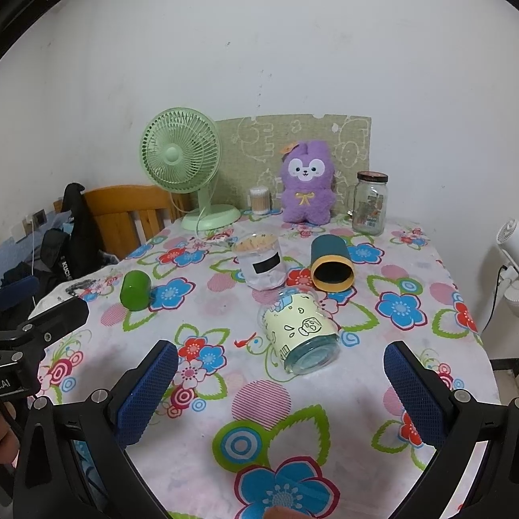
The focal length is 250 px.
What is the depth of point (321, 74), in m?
0.485
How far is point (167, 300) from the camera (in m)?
0.372
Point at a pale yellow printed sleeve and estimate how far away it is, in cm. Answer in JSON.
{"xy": [303, 335], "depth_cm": 22.3}
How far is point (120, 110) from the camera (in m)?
0.612
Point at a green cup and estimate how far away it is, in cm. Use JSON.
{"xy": [136, 290], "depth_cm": 33.4}
